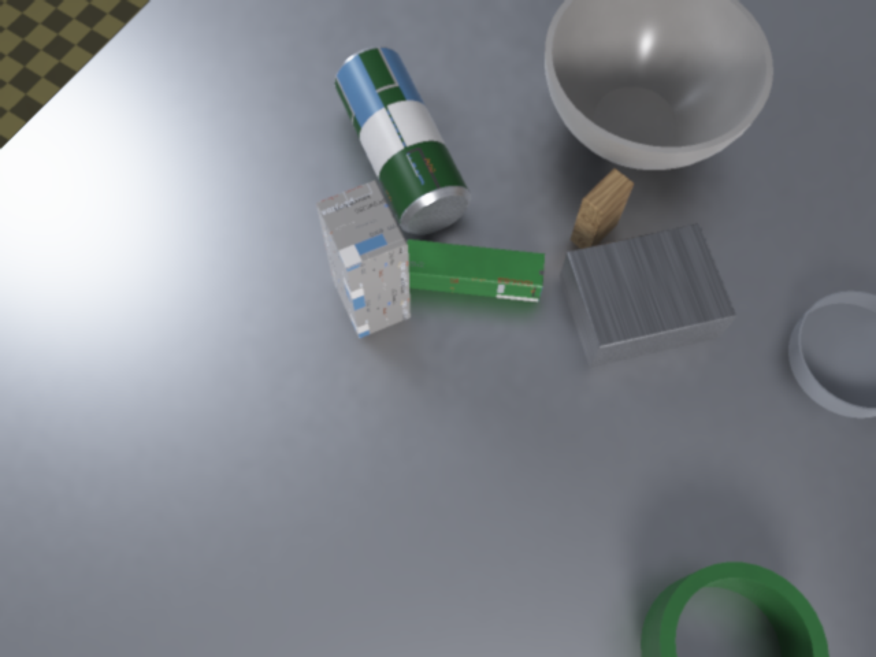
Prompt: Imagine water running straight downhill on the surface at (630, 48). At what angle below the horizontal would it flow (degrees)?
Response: 51°

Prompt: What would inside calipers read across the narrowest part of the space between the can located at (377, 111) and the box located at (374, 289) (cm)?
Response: 2.0 cm

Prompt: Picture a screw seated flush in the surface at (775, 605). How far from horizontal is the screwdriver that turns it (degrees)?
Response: 0°

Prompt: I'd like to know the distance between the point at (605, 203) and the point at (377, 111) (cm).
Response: 17.0 cm

